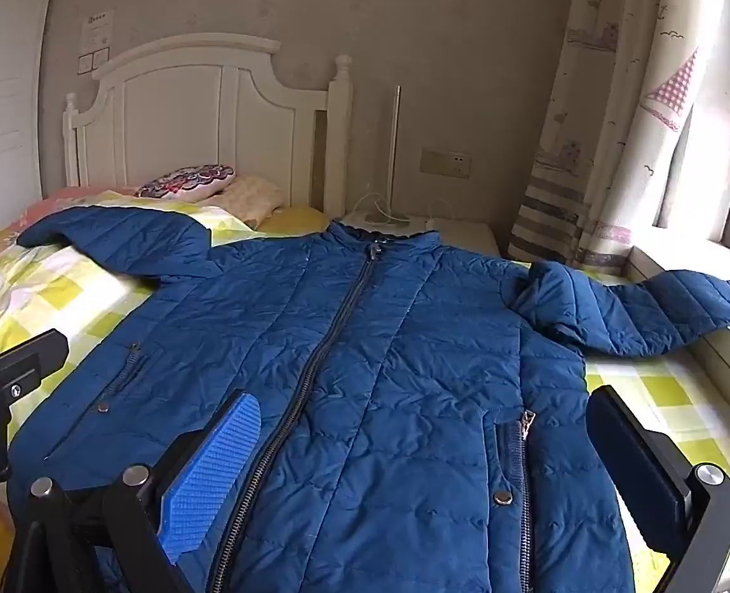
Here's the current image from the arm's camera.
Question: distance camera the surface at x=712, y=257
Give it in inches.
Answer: 22.5 in.

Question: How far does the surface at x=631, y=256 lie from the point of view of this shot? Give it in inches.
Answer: 23.7 in.

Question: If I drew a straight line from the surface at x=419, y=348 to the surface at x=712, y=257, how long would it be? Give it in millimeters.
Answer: 699 mm.

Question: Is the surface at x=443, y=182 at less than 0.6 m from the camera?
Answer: Nope.

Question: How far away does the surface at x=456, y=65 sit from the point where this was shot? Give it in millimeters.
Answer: 1127 mm.

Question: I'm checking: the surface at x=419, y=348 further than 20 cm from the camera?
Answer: Yep.

